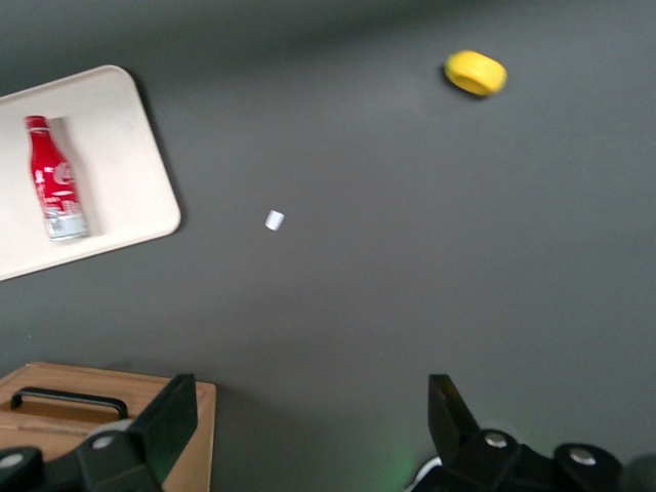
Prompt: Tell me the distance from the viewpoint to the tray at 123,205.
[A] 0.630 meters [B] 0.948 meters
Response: A

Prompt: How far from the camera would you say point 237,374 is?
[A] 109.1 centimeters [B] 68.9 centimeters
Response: B

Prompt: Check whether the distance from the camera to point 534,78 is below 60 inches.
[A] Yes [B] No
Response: A

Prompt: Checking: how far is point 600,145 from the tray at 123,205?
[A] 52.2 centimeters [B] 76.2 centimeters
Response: B

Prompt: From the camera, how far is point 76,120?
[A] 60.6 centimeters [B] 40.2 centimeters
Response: A

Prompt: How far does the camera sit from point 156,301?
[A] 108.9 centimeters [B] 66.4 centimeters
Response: B

